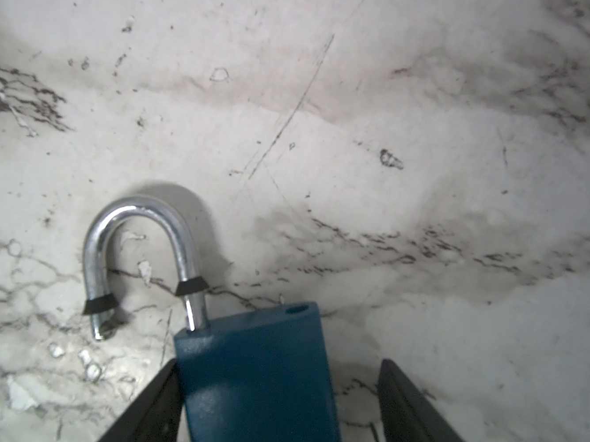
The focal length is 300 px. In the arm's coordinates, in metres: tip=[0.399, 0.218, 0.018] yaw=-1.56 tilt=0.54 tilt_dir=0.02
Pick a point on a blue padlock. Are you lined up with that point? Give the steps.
Blue padlock: at (258, 391)
Where the gripper would land: (281, 378)
Gap right in the picture ~ -0.007 m
Gap up in the picture ~ 0.002 m
Picture right, in the arm's axes = (cos(yaw), sin(yaw)) = (cos(-1.56), sin(-1.56)) = (0.011, -1.000)
Picture up, in the arm's axes = (-sin(yaw), cos(yaw)) = (1.000, 0.011)
Move = gap right * picture right + gap up * picture up = -0.007 * (0.011, -1.000) + 0.002 * (1.000, 0.011) = (0.002, 0.007) m
Target = tip + move = (0.399, 0.218) + (0.002, 0.007) = (0.401, 0.225) m
Distance to move = sqrt(0.002**2 + 0.007**2) = 0.007 m
Lined up (within 0.02 m)? 0.007 < 0.02, so yes
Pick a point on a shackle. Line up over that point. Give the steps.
Shackle: at (143, 204)
Where the gripper would land: (281, 378)
Gap right in the picture ~ -0.044 m
Gap up in the picture ~ 0.052 m
Picture right, in the arm's axes = (cos(yaw), sin(yaw)) = (cos(-1.56), sin(-1.56)) = (0.011, -1.000)
Picture up, in the arm's axes = (-sin(yaw), cos(yaw)) = (1.000, 0.011)
Move = gap right * picture right + gap up * picture up = -0.044 * (0.011, -1.000) + 0.052 * (1.000, 0.011) = (0.052, 0.045) m
Target = tip + move = (0.399, 0.218) + (0.052, 0.045) = (0.451, 0.263) m
Distance to move = sqrt(0.052**2 + 0.045**2) = 0.069 m
Lined up before the move (within 0.02 m)? 0.069 >= 0.02, so no
